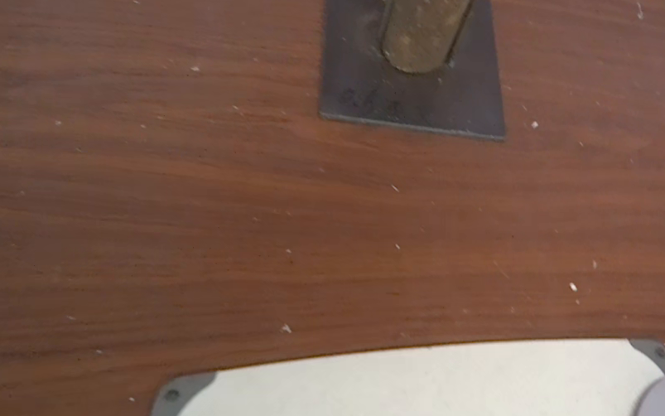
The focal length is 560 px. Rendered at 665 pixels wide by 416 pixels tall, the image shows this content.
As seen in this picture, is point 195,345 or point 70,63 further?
point 70,63

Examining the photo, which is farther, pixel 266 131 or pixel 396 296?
pixel 266 131

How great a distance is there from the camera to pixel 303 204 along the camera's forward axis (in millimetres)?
380

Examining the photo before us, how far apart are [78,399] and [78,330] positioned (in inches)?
1.37

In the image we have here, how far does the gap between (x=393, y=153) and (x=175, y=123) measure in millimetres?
148

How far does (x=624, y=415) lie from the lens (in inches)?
13.14

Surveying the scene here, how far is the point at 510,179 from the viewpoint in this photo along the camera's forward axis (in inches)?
15.91

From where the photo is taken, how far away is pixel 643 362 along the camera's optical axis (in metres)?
0.349

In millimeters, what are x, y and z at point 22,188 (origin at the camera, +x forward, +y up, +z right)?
(370, 10, -178)

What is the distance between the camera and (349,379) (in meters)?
0.332

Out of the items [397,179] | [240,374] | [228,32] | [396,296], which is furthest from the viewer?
[228,32]

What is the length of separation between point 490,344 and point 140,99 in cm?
27.8

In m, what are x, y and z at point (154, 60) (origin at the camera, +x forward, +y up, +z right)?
(0.419, 0.095, -0.119)

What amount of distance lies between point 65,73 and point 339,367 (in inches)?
10.13

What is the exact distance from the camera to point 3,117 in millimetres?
389

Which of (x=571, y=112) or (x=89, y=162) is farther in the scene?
(x=571, y=112)

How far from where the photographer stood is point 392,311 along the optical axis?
353mm

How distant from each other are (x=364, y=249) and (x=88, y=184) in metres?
0.172

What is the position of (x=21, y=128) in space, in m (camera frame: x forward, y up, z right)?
(0.387, 0.045, -0.186)

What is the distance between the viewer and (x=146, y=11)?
1.437 ft

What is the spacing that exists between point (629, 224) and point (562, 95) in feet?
0.381

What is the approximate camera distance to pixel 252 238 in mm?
367

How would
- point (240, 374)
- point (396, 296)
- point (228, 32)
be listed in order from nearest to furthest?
point (240, 374) → point (396, 296) → point (228, 32)
